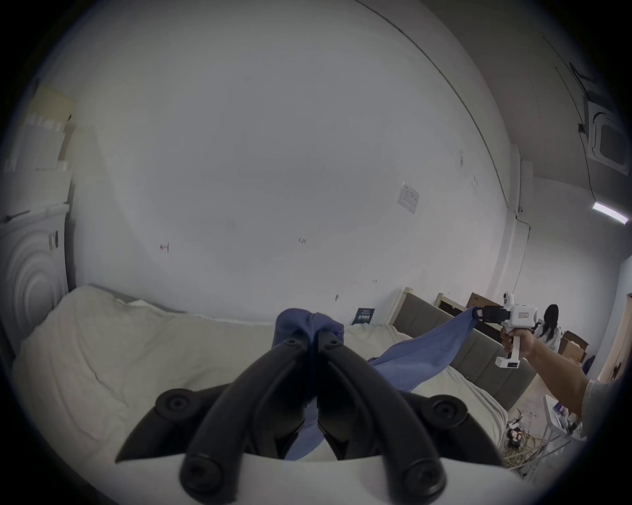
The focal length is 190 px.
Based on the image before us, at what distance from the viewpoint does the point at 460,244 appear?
1.744 m

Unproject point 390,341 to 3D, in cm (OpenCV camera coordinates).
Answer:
(47.8, 57.3, 106.6)

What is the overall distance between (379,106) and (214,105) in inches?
37.46

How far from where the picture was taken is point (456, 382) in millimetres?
672

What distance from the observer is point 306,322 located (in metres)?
0.114

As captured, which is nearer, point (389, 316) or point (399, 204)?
point (399, 204)

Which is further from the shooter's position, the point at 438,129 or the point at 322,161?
the point at 438,129

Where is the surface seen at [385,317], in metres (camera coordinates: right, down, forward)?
(0.566, 0.526, 1.405)

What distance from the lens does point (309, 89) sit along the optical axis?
0.724 metres

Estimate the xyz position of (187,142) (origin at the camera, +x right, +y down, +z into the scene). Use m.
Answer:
(-0.556, -0.478, 0.585)

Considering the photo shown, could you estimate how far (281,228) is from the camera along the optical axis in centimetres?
87.3

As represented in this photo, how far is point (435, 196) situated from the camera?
1.325m

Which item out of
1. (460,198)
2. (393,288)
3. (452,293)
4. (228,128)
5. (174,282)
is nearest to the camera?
(228,128)

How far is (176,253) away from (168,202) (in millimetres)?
232

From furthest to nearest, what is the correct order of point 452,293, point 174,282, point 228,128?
1. point 452,293
2. point 174,282
3. point 228,128

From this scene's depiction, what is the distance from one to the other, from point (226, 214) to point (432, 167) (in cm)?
151.5

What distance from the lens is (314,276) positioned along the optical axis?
102.1 centimetres

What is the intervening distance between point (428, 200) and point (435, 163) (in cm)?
34.2

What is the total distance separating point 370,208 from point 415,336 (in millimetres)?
932

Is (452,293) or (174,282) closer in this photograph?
(174,282)

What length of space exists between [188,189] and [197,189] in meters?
0.046

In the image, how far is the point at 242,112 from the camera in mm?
644

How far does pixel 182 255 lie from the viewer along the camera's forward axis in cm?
70.6
